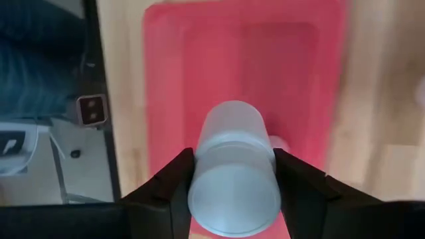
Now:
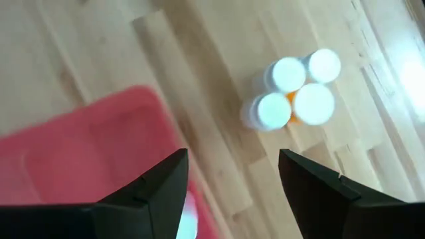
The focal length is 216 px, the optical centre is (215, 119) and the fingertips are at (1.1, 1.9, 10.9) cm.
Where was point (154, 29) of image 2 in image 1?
out of view
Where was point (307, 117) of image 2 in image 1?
out of view
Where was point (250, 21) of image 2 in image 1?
out of view
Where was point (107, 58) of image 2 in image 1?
out of view
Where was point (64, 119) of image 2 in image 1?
[224, 6]
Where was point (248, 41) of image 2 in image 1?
out of view
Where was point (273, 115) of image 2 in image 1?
out of view
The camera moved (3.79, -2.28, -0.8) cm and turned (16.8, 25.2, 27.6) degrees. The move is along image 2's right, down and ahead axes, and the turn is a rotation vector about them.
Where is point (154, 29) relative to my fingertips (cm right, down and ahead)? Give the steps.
Match in image 1: out of view, so can't triangulate
Estimated depth ≈ 27.1 cm
Right of the camera ≈ -7.8 cm
Down from the camera ≈ -11.4 cm
From the fingertips = (right, down, depth) − fingertips = (-7.8, -11.4, 27.1) − (1.1, 1.9, 10.9) = (-8.9, -13.3, 16.2) cm
Would closing now pinch that exact spot? no
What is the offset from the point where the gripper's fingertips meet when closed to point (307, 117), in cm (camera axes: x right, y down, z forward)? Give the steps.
Match in image 1: out of view, so can't triangulate
Estimated depth ≈ 22.5 cm
Right of the camera = (x − centre x) × depth ÷ focal length = (307 − 215) × 22.5 ÷ 216 = 9.6 cm
Down from the camera = (y − centre y) × depth ÷ focal length = (117 − 119) × 22.5 ÷ 216 = -0.2 cm
From the fingertips = (right, down, depth) − fingertips = (9.6, -0.2, 22.5) − (1.1, 1.9, 10.9) = (8.5, -2.1, 11.6) cm
Would closing now pinch that exact spot? no
